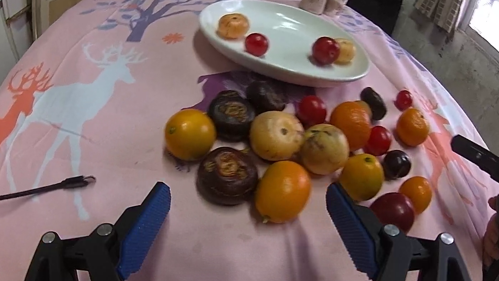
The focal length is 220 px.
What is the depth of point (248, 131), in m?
0.177
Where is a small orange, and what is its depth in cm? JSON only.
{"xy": [412, 128], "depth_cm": 20.3}
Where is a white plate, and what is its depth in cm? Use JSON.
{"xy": [291, 29], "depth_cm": 35.9}
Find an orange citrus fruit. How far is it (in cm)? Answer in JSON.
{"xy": [283, 190], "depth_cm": 12.5}
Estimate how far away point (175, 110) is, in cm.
19.4
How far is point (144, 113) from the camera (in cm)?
18.5
